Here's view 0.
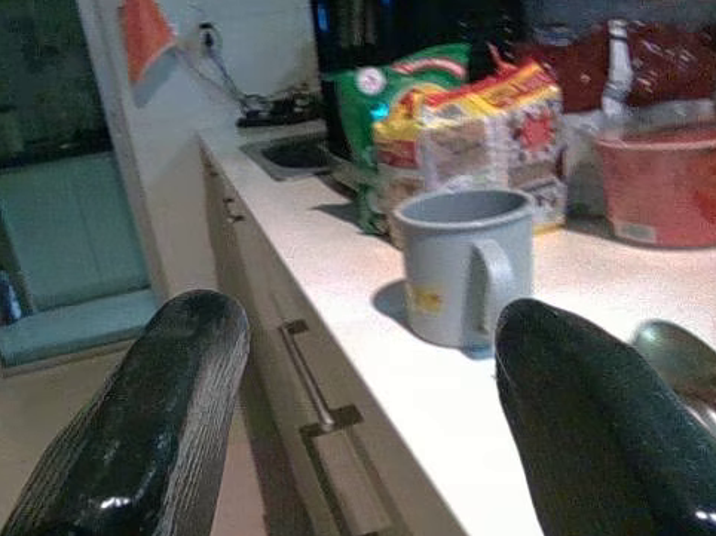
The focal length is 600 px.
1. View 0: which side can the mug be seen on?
Right
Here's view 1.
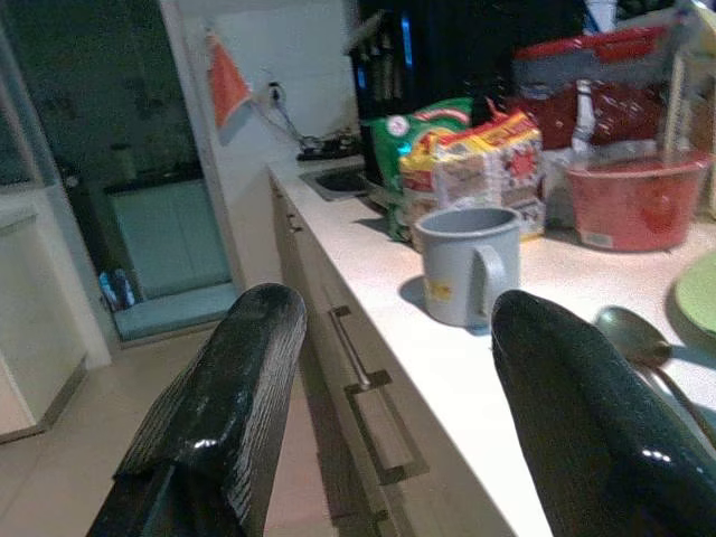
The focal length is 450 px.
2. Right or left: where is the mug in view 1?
Right
